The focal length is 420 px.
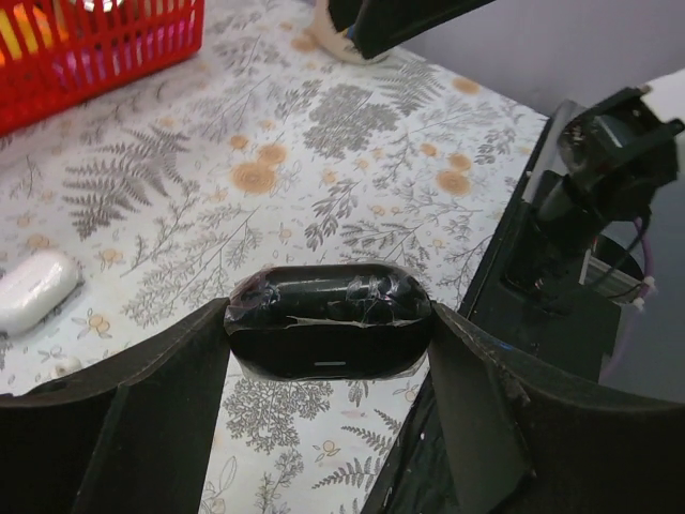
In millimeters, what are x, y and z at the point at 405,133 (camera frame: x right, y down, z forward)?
(87, -156, 512)

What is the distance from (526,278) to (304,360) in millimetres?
334

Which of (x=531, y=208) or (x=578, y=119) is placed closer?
(x=578, y=119)

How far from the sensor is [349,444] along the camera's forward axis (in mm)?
290

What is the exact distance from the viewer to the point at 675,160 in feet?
1.063

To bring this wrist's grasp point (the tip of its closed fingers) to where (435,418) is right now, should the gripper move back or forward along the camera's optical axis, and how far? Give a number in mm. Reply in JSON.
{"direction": "forward", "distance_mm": 164}

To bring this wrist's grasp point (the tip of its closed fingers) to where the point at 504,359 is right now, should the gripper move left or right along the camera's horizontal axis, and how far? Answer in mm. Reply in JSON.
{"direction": "right", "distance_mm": 39}

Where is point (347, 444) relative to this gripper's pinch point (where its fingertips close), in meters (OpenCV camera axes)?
(0.011, 0.109, 0.140)

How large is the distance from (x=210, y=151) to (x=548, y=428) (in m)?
0.427

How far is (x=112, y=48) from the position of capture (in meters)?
0.433

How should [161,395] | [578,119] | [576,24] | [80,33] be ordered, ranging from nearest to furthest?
1. [161,395]
2. [578,119]
3. [80,33]
4. [576,24]

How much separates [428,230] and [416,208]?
3.1 centimetres

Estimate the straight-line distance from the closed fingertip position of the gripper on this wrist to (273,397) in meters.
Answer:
0.175

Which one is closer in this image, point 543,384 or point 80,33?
point 543,384

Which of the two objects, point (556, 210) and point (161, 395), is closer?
point (161, 395)

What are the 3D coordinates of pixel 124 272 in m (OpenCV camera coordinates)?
(-0.169, 0.009, 0.337)

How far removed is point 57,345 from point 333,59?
488 mm

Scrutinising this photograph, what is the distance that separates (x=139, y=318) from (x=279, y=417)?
0.130 metres

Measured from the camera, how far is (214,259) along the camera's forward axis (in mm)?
358

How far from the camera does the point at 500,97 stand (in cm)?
60.4

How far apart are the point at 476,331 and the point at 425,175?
1.254 feet

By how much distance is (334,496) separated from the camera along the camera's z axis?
27.0 cm

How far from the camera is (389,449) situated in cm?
29.3

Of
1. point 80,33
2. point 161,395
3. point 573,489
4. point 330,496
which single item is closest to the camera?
point 573,489

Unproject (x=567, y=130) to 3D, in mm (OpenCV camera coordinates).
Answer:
(207, -116, 368)

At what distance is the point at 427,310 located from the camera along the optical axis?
12.9 centimetres

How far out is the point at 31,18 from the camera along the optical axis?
0.349m
